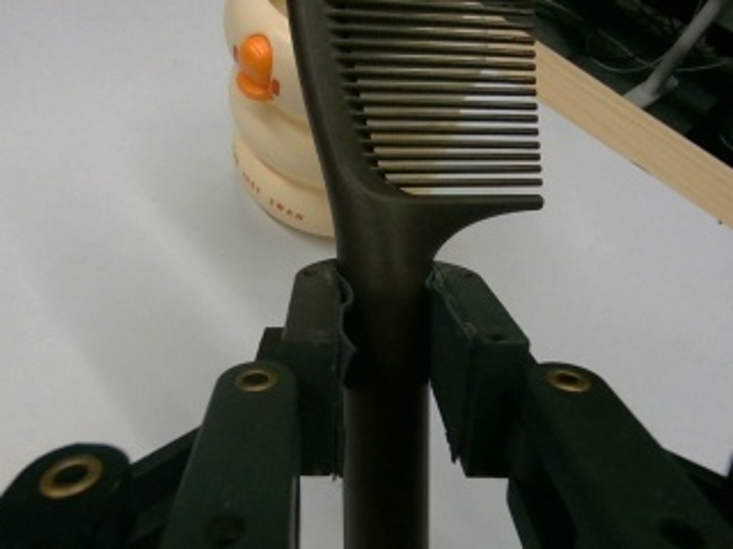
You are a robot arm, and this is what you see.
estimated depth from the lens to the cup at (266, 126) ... 0.19 metres
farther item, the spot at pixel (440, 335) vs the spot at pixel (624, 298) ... the spot at pixel (624, 298)
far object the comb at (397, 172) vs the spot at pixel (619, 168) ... the spot at pixel (619, 168)
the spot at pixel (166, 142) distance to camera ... 0.26 metres
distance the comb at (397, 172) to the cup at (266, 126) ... 0.11 metres
